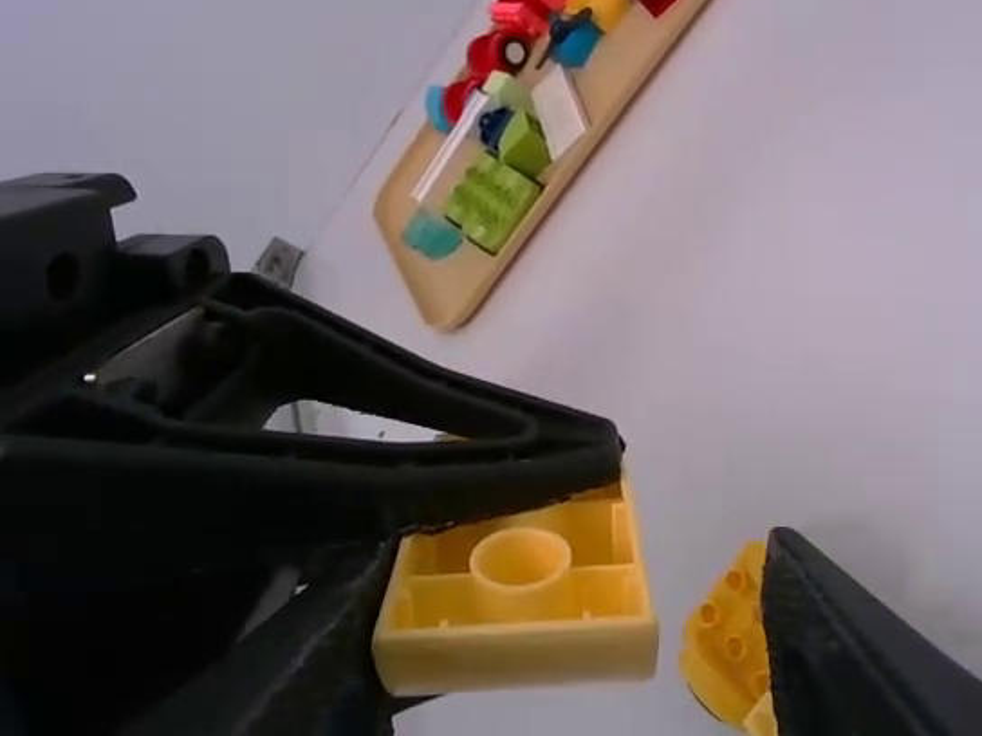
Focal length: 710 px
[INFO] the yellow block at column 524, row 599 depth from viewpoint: 0.083m
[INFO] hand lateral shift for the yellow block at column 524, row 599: left 0.007m
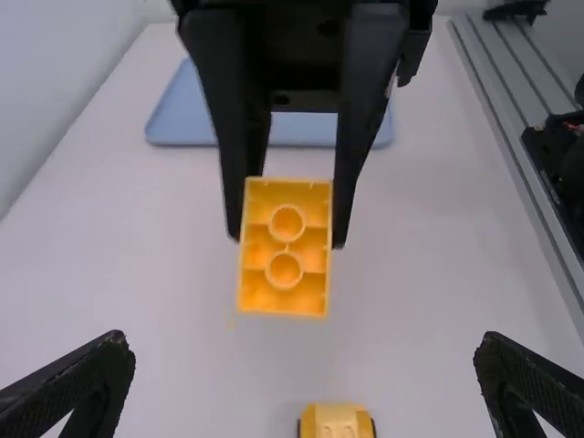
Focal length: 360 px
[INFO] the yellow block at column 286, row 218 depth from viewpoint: 0.129m
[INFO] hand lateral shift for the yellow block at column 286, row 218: left 0.005m
